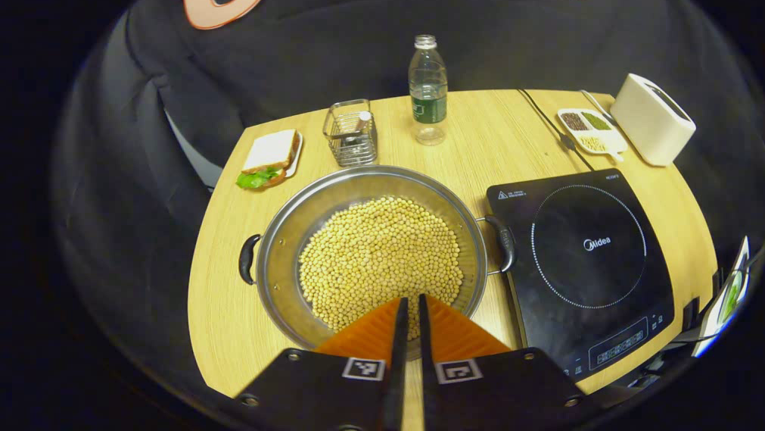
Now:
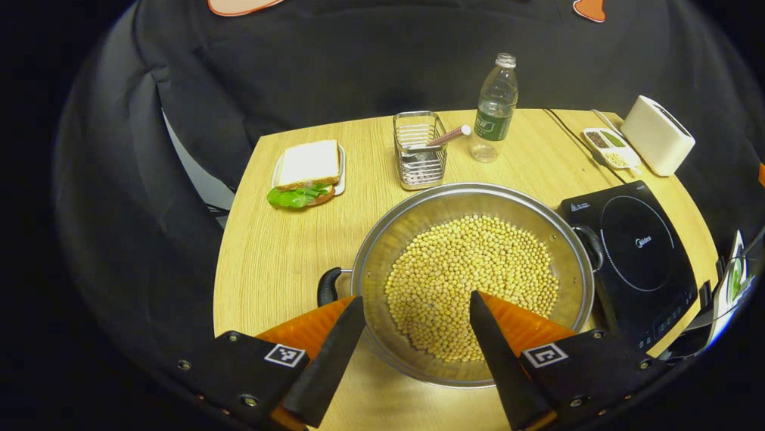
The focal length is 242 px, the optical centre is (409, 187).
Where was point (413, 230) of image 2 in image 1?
[330, 208]
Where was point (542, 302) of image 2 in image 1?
[443, 295]
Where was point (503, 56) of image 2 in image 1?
[422, 38]
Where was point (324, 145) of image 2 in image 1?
[284, 134]
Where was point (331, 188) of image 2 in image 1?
[282, 172]
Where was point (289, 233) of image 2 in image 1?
[249, 210]
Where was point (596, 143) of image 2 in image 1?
[571, 125]
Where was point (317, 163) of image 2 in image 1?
[274, 150]
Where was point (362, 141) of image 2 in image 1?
[323, 129]
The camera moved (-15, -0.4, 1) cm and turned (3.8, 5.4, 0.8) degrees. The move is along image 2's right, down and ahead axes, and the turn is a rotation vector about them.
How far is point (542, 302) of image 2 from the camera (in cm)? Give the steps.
Match in image 1: (443, 295)
Lens distortion: too large to triangulate
Depth by eye ≈ 24.2 cm
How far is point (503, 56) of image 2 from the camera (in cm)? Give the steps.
Match in image 1: (422, 38)
Lens distortion: too large to triangulate
Depth by eye ≈ 29.8 cm
